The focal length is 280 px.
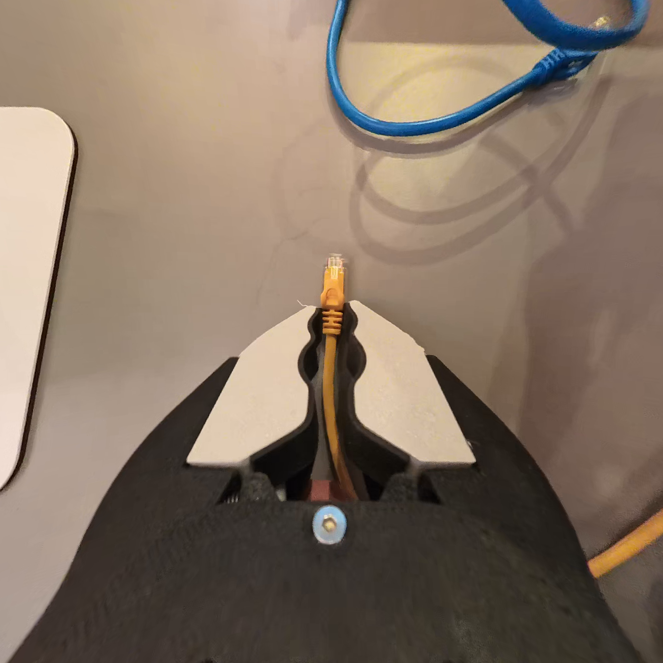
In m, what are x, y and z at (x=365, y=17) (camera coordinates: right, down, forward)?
(0.020, -0.182, 0.161)

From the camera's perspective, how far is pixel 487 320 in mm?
140

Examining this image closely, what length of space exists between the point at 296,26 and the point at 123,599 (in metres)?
0.251

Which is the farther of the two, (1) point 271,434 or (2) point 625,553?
(2) point 625,553

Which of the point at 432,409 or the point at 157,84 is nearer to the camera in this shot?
the point at 432,409

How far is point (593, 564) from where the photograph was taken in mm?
120

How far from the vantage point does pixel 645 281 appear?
0.444ft

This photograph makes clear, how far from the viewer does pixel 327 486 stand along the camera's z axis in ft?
0.449

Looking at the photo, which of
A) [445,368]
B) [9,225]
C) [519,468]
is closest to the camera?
[519,468]

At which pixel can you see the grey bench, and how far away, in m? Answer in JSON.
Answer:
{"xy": [179, 197], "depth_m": 0.159}

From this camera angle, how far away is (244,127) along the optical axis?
160mm

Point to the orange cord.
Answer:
(332, 394)

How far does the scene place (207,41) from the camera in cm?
16.7

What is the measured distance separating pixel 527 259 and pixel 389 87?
0.399 feet

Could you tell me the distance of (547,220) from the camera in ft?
0.466

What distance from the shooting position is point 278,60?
163mm

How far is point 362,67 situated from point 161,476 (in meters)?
0.213

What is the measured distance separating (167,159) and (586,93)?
232 millimetres

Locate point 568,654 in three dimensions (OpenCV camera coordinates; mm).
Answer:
(31, 42, 36)
